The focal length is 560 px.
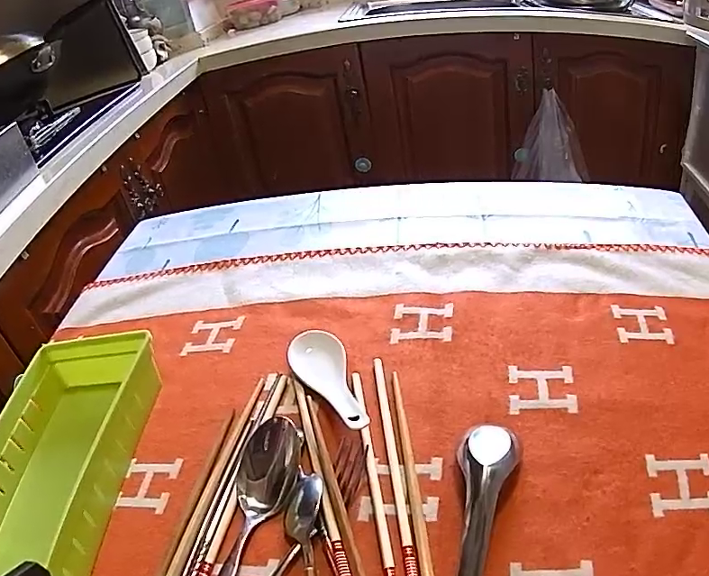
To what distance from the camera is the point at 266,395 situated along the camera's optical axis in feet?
1.27

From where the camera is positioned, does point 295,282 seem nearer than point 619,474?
No

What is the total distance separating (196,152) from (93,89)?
11.55 inches

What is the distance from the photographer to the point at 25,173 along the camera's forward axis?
2.148ft

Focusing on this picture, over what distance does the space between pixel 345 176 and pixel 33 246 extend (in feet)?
2.62

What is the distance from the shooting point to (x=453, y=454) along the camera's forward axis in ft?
1.04

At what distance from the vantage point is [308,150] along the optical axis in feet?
4.12

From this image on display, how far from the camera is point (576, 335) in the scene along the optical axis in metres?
0.39

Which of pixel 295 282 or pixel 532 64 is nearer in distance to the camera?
pixel 295 282

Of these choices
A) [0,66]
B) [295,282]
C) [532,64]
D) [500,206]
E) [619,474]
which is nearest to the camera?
[619,474]

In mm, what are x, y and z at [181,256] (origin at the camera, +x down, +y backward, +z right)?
(-41, -584, -187)

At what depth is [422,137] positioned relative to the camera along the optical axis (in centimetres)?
122.0

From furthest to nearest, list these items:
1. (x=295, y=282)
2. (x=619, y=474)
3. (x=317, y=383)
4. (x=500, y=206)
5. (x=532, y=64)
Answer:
1. (x=532, y=64)
2. (x=500, y=206)
3. (x=295, y=282)
4. (x=317, y=383)
5. (x=619, y=474)

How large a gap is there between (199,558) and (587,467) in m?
0.24

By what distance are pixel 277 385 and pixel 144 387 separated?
0.10 meters

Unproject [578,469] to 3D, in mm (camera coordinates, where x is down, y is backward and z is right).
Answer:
(102, -294, 134)

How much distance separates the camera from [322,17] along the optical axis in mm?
1283

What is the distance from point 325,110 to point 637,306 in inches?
37.04

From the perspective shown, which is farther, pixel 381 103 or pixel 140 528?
pixel 381 103

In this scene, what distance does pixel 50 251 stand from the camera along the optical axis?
0.65 meters

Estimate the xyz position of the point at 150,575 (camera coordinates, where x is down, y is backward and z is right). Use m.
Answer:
(0.164, -0.279, -0.125)

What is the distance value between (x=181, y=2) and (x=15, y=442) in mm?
1197

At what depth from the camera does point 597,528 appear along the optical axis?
0.26 metres
